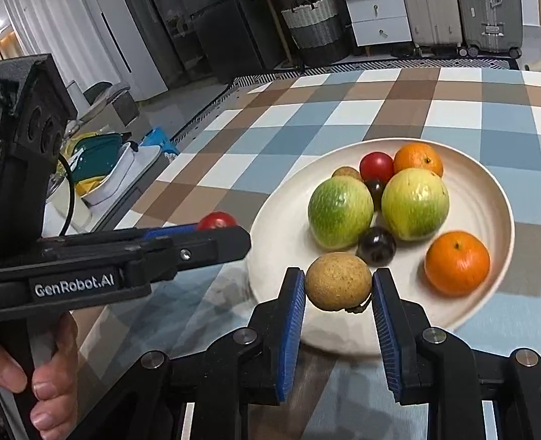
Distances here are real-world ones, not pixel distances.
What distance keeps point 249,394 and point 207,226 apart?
0.119 metres

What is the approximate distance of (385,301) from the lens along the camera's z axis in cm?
9.7

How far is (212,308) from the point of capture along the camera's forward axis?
250mm

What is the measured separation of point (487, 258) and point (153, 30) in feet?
10.224

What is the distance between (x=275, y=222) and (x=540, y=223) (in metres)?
0.218

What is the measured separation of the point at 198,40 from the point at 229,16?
58.8cm

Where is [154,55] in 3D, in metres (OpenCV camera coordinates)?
(-1.231, -1.566, 2.617)

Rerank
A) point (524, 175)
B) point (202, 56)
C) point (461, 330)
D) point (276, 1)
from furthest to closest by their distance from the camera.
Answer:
point (202, 56) → point (276, 1) → point (524, 175) → point (461, 330)

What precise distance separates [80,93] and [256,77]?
127.8cm

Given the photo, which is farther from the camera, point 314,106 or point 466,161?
point 314,106

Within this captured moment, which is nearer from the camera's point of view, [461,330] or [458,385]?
[458,385]

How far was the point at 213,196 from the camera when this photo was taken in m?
0.365

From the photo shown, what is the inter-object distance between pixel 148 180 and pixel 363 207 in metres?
0.734

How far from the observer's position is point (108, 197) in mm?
762

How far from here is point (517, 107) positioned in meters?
0.258

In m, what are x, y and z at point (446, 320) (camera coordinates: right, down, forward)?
(0.098, 0.060, 0.151)

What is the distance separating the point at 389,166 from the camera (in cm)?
23.7

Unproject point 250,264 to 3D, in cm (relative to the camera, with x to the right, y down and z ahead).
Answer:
(-1.6, 3.3, 22.8)

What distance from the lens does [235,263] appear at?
274 millimetres

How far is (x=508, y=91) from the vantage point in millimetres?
284

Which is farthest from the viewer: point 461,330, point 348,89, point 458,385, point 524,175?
point 348,89

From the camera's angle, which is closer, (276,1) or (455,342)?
(455,342)

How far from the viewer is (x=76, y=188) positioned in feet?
2.385
